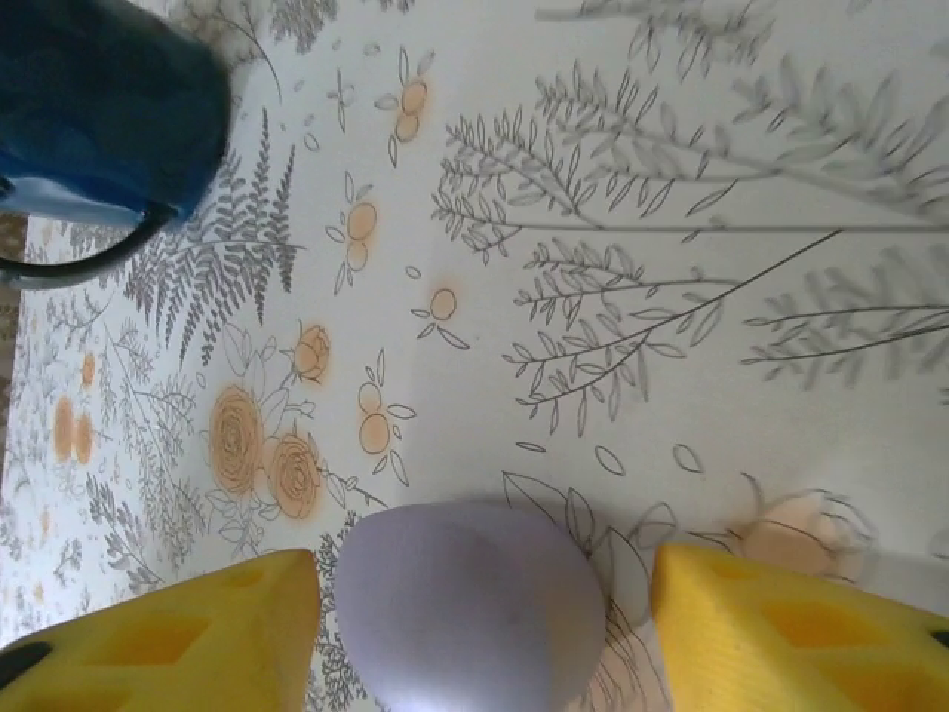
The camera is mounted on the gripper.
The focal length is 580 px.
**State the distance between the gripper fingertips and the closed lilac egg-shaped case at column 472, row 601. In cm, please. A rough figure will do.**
1 cm.

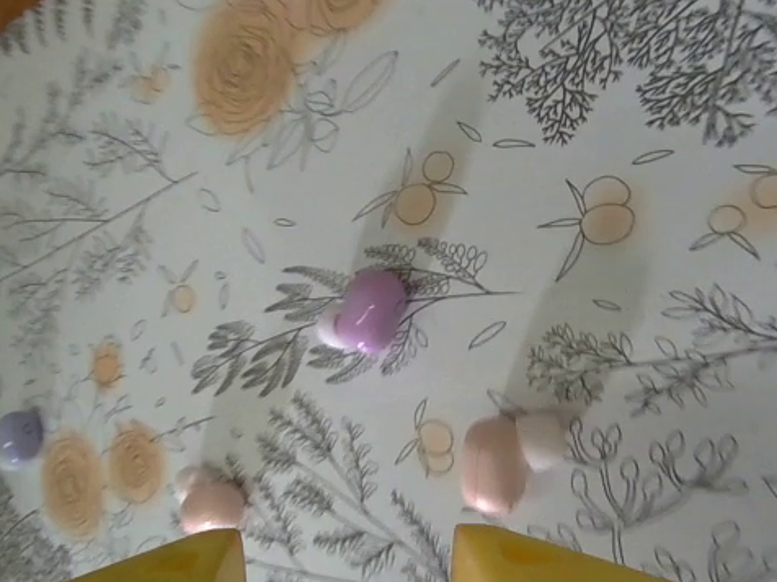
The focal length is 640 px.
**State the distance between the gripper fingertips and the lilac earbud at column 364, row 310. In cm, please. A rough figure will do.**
7 cm.

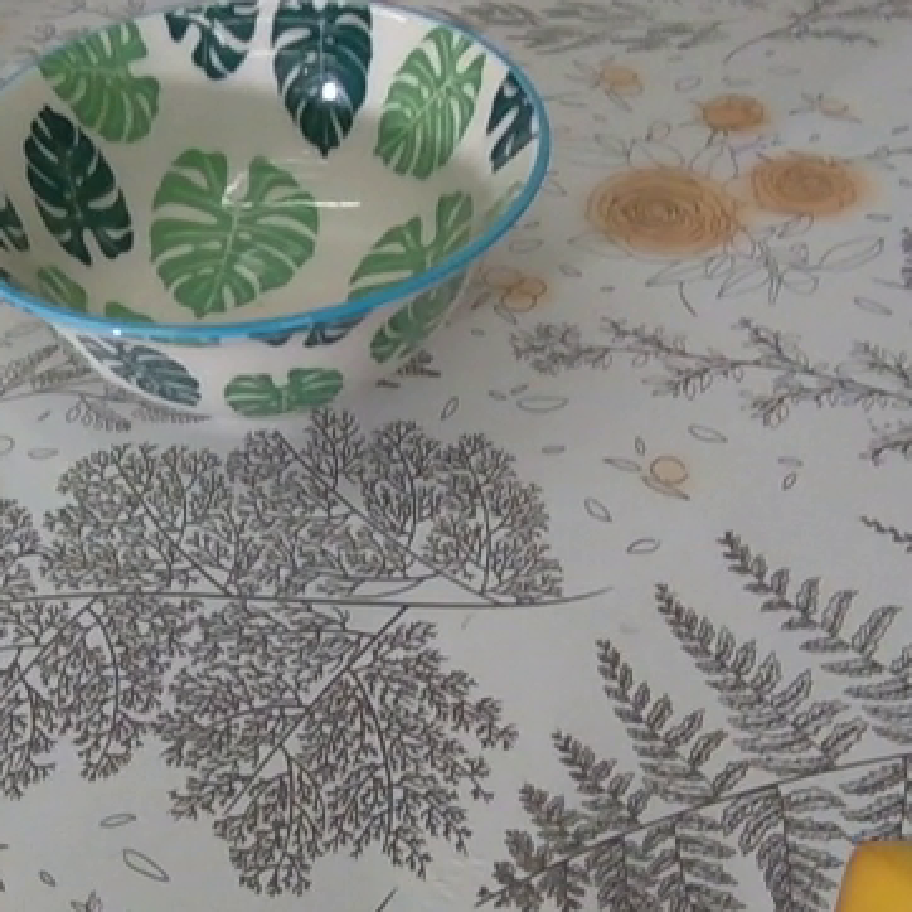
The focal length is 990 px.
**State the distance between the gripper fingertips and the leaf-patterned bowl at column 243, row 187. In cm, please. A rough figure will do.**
20 cm.

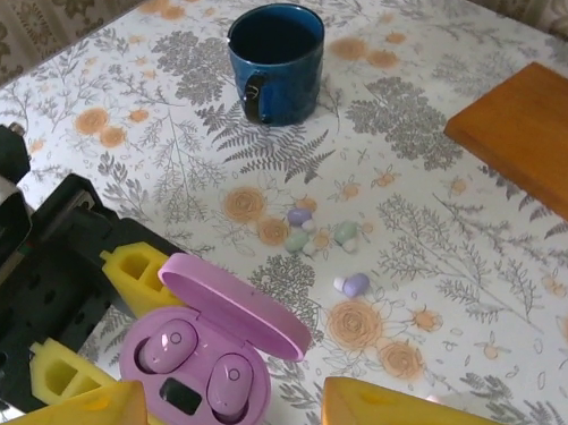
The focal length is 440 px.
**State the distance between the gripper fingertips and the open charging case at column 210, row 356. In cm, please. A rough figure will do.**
7 cm.

